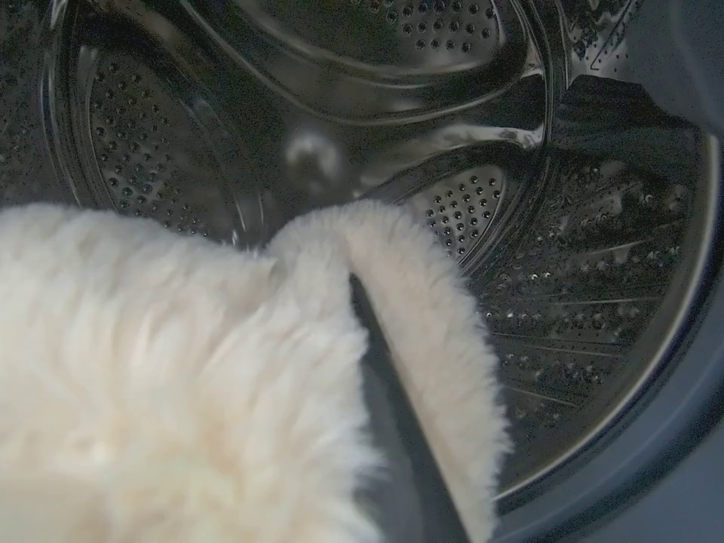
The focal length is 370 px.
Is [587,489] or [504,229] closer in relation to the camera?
[587,489]

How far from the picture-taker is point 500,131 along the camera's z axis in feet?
1.28

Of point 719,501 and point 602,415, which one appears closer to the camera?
point 719,501

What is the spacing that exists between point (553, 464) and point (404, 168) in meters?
0.30

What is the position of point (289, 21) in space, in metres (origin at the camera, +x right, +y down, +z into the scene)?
(-0.067, -0.225, 0.320)

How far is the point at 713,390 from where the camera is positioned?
0.468 feet

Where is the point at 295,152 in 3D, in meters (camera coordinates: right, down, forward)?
(-0.071, -0.123, 0.376)

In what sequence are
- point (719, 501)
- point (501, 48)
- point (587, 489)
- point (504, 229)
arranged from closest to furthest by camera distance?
point (719, 501), point (587, 489), point (501, 48), point (504, 229)

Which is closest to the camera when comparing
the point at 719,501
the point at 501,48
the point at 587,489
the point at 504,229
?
the point at 719,501

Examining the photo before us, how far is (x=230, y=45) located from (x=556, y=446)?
0.40 meters

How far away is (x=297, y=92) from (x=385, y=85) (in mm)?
86

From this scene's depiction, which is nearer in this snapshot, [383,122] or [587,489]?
[587,489]

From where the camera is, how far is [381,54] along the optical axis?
34.2 centimetres

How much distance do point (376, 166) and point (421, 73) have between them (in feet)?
0.32

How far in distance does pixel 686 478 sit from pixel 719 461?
15mm

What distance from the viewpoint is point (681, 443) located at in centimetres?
14.7

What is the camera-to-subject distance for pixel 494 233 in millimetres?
431

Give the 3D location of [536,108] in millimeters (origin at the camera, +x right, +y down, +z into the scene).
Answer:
(174, -164, 372)

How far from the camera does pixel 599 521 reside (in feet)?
0.53

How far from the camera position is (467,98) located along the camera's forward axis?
0.37 meters

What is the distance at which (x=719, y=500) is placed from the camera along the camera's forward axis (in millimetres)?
130

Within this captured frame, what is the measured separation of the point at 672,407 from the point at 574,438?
0.05m

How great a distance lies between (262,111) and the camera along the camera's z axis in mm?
355
